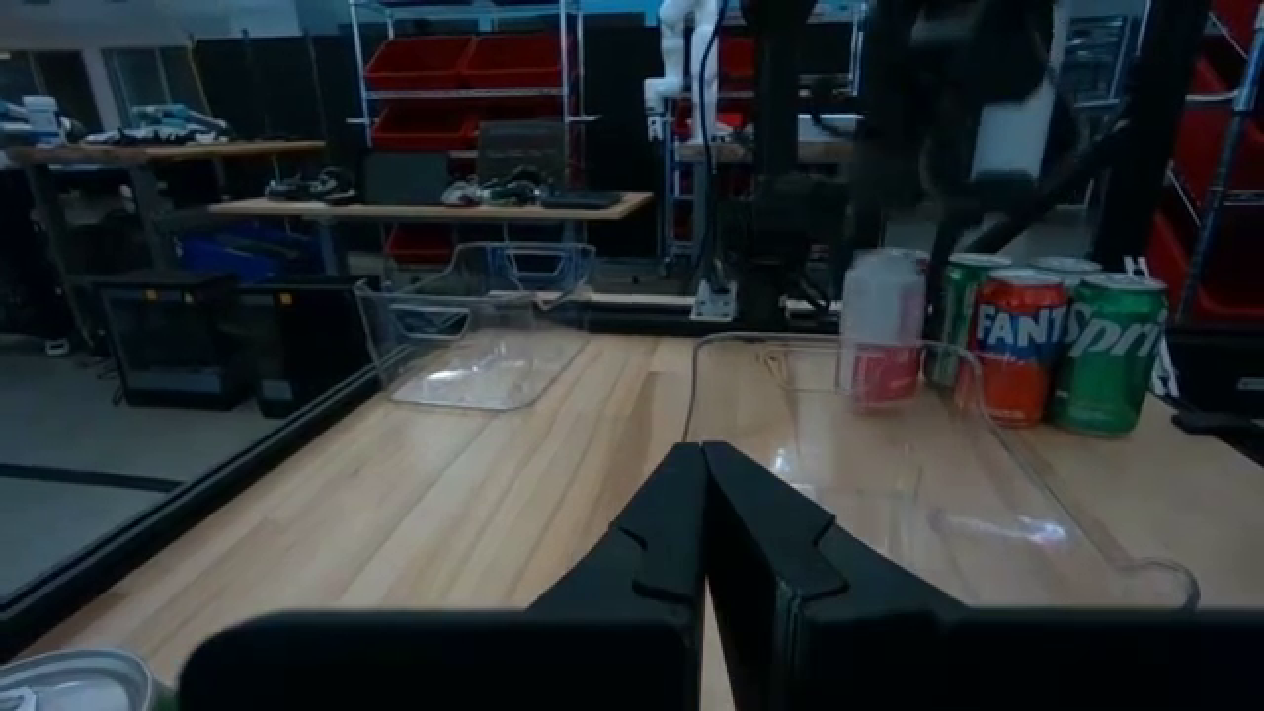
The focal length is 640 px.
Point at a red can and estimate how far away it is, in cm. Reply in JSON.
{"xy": [1020, 313], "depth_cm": 49.3}
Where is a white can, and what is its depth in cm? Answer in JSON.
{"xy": [883, 293], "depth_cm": 53.2}
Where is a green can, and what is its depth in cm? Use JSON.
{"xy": [1116, 318], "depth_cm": 47.4}
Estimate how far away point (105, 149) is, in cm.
284.2
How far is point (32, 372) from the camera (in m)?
3.107
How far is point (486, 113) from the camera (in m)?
3.447
